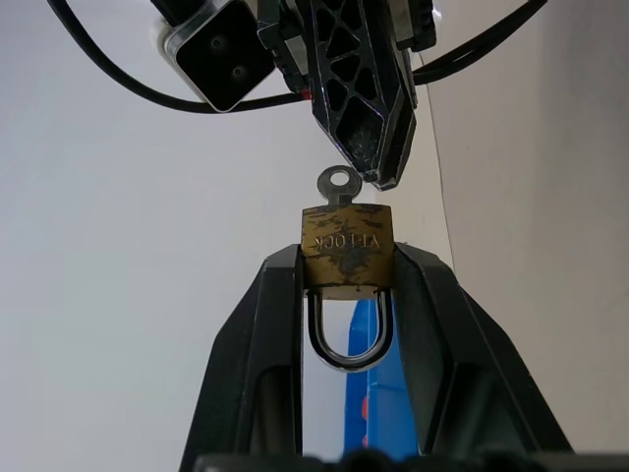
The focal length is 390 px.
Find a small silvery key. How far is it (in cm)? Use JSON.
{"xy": [340, 183], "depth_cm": 10.9}
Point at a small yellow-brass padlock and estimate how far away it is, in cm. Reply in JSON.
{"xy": [346, 259], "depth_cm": 9.4}
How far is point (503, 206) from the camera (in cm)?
30.6
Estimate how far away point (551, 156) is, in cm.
24.5
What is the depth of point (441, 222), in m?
0.46
